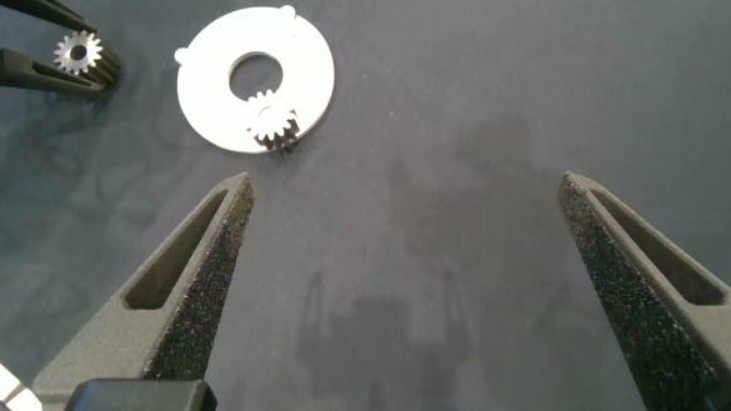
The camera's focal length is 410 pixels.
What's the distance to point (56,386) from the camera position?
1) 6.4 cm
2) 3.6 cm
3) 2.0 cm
1) 6.4 cm
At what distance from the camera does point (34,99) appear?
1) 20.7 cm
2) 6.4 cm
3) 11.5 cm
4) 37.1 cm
4) 37.1 cm
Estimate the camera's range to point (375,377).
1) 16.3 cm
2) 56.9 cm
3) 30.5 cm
3) 30.5 cm
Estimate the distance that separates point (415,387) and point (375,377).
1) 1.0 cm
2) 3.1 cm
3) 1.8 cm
2) 3.1 cm
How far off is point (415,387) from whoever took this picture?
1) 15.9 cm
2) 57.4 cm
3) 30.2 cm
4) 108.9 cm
3) 30.2 cm
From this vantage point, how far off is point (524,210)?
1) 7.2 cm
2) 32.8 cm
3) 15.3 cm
2) 32.8 cm
